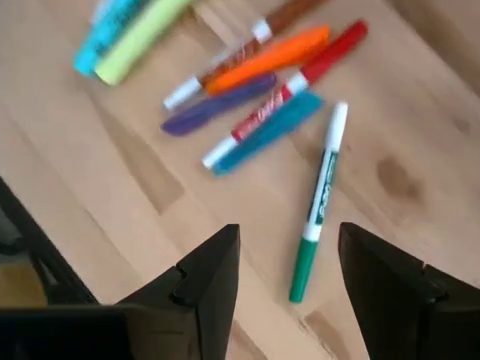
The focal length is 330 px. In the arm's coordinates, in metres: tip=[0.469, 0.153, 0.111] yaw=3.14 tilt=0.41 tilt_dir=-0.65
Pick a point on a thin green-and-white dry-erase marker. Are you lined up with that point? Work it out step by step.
Thin green-and-white dry-erase marker: at (312, 229)
Spot straight below the gripper: (329, 191)
Offset right in the picture ≈ -0.010 m
Offset up in the picture ≈ -0.025 m
Picture right, in the arm's axes = (cos(yaw), sin(yaw)) = (cos(3.14), sin(3.14)) = (-1.000, 0.002)
Picture up, in the arm's axes = (-sin(yaw), cos(yaw)) = (-0.002, -1.000)
Move = offset right × picture right + offset up × picture up = -0.010 × (-1.000, 0.002) + (-0.025) × (-0.002, -1.000) = (0.010, 0.025) m
Target = tip + move = (0.469, 0.153) + (0.010, 0.025) = (0.479, 0.178) m
Distance to move = √(0.010² + 0.025²) = 0.027 m
Lined up (within 0.02 m)? 0.027 ≥ 0.02, so no
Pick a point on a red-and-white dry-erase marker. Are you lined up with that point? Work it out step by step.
Red-and-white dry-erase marker: at (314, 69)
Spot straight below the gripper: (329, 191)
Offset right in the picture ≈ -0.010 m
Offset up in the picture ≈ 0.077 m
Picture right, in the arm's axes = (cos(yaw), sin(yaw)) = (cos(3.14), sin(3.14)) = (-1.000, 0.002)
Picture up, in the arm's axes = (-sin(yaw), cos(yaw)) = (-0.002, -1.000)
Move = offset right × picture right + offset up × picture up = -0.010 × (-1.000, 0.002) + 0.077 × (-0.002, -1.000) = (0.010, -0.077) m
Target = tip + move = (0.469, 0.153) + (0.010, -0.077) = (0.479, 0.076) m
Distance to move = √(0.010² + (-0.077)²) = 0.078 m
Lined up (within 0.02 m)? 0.078 ≥ 0.02, so no
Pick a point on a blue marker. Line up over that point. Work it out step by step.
Blue marker: at (114, 25)
Spot straight below the gripper: (329, 191)
Offset right in the picture ≈ -0.147 m
Offset up in the picture ≈ 0.113 m
Picture right, in the arm's axes = (cos(yaw), sin(yaw)) = (cos(3.14), sin(3.14)) = (-1.000, 0.002)
Picture up, in the arm's axes = (-sin(yaw), cos(yaw)) = (-0.002, -1.000)
Move = offset right × picture right + offset up × picture up = -0.147 × (-1.000, 0.002) + 0.113 × (-0.002, -1.000) = (0.147, -0.113) m
Target = tip + move = (0.469, 0.153) + (0.147, -0.113) = (0.616, 0.040) m
Distance to move = √(0.147² + (-0.113)²) = 0.185 m
Already lined up (within 0.02 m)? 0.185 ≥ 0.02, so no
